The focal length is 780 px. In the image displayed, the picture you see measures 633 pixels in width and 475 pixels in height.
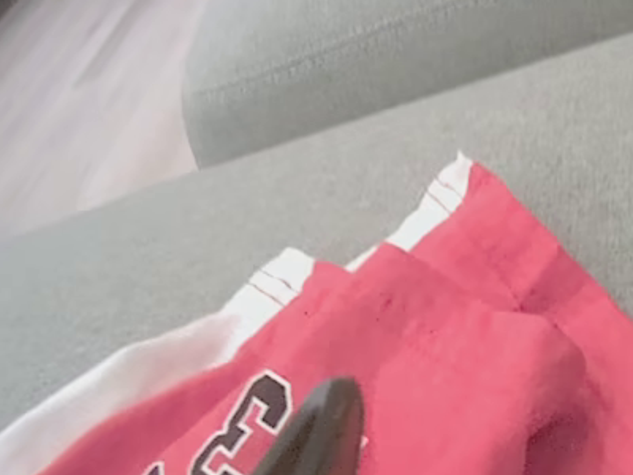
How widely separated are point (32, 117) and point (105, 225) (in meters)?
1.62

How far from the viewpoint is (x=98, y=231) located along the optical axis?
39.9 cm

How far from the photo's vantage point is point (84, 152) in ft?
5.33

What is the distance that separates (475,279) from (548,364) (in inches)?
1.81

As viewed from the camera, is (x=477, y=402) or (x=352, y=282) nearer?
(x=477, y=402)

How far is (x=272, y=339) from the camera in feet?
0.72

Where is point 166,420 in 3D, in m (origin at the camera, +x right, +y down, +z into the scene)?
(-0.038, 0.048, 0.212)

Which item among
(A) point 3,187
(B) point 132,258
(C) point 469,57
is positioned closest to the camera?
(B) point 132,258

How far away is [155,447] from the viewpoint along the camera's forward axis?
0.21 meters

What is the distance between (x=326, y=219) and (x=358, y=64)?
9.08 inches

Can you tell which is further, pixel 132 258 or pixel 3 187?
pixel 3 187

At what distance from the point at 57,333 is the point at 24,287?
68mm

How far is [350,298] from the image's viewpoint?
0.18 m

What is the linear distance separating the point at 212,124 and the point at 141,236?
0.21 metres

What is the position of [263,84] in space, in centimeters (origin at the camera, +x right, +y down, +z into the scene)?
(-3.0, -9.5, 53.0)

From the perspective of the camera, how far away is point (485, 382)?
15.0 centimetres

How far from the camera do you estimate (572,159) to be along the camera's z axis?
22.9 cm

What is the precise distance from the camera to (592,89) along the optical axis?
25.8cm

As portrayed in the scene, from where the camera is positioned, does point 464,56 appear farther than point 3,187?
No

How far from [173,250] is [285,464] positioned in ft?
0.83

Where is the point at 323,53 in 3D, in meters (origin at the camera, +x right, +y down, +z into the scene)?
(0.007, -0.111, 0.504)

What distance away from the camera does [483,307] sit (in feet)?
0.54

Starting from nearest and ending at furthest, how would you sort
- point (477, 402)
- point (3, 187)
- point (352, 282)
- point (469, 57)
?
point (477, 402)
point (352, 282)
point (469, 57)
point (3, 187)
